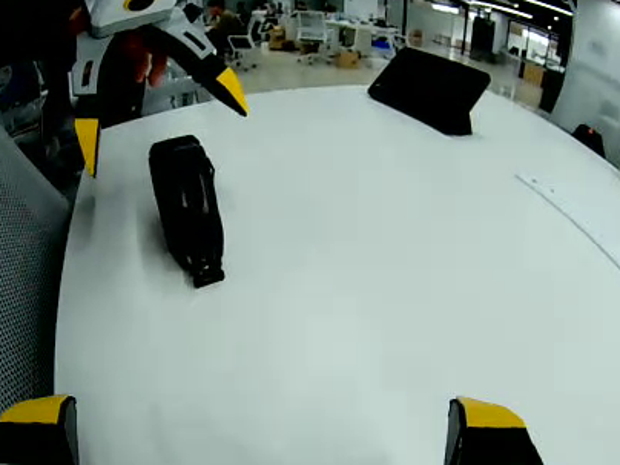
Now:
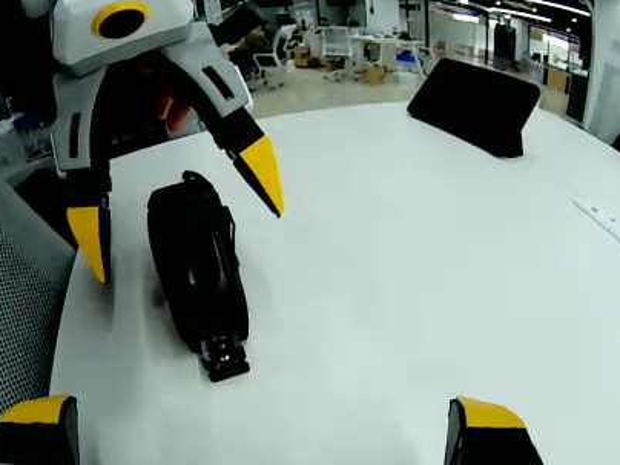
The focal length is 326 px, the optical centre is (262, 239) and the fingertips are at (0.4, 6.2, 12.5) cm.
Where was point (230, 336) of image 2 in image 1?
[210, 250]
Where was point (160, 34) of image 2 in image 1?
[160, 12]
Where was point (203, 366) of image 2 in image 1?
[188, 273]
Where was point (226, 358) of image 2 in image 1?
[206, 267]
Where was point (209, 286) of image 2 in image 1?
[196, 209]
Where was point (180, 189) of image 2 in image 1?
[174, 142]
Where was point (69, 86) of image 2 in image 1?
[88, 42]
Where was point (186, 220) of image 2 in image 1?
[181, 157]
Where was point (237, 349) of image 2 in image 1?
[214, 260]
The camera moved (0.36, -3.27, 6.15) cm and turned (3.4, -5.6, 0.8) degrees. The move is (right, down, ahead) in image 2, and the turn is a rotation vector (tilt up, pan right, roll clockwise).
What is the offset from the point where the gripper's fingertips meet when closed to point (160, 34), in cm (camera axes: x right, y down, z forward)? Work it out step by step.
Same point in image 1: (160, 12)
Lens distortion: too large to triangulate
Depth by eye ≈ 13.6 cm
Right of the camera ≈ -5.2 cm
Down from the camera ≈ -10.5 cm
Offset = (right, down, depth) - fingertips = (-5.2, -10.5, 13.6) - (0.4, 6.2, 12.5) = (-5.6, -16.7, 1.1) cm
Would the fingertips close on that exact spot? no
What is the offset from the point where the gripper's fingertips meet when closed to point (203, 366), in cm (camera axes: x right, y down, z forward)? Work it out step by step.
Same point in image 1: (188, 273)
Lens distortion: too large to triangulate
Depth by eye ≈ 18.3 cm
Right of the camera ≈ -3.5 cm
Down from the camera ≈ 7.6 cm
Offset = (right, down, depth) - fingertips = (-3.5, 7.6, 18.3) - (0.4, 6.2, 12.5) = (-3.9, 1.4, 5.8) cm
Would the fingertips close on that exact spot? no
